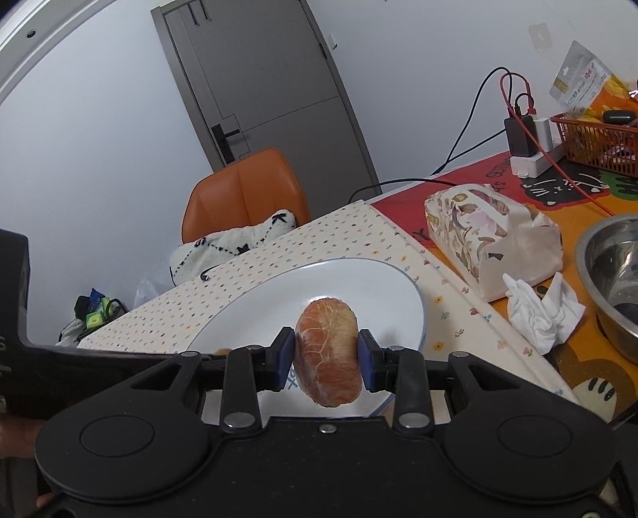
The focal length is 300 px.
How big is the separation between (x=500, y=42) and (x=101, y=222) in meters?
2.14

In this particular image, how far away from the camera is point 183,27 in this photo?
1181mm

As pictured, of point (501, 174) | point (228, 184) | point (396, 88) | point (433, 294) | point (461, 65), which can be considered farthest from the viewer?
point (396, 88)

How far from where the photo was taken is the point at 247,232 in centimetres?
88.5

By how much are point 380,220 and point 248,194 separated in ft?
2.12

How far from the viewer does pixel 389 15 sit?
796 mm

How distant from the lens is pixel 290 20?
1.33 metres

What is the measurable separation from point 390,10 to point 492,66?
49.4cm

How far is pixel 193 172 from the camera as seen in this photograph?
5.099ft

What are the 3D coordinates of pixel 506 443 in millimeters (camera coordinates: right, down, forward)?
(35, 36, 43)

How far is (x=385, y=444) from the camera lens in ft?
0.16

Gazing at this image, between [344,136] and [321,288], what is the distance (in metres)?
1.60

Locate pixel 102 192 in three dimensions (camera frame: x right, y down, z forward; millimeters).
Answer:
(-1399, -441, 1428)

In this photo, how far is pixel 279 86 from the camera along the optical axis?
147.7 centimetres

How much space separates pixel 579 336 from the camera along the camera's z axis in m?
0.15

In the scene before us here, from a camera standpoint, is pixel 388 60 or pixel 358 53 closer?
pixel 388 60

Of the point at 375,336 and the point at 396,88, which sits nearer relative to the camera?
the point at 375,336

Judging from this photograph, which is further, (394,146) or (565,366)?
(394,146)

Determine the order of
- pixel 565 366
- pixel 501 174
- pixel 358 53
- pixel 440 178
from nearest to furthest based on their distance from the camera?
pixel 565 366 → pixel 501 174 → pixel 440 178 → pixel 358 53

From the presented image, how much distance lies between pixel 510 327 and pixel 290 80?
173.7 centimetres

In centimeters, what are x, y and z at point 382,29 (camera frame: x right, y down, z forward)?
(21.3, -91.7, 89.0)

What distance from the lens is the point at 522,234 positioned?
0.19m

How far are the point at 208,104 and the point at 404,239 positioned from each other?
5.170 ft
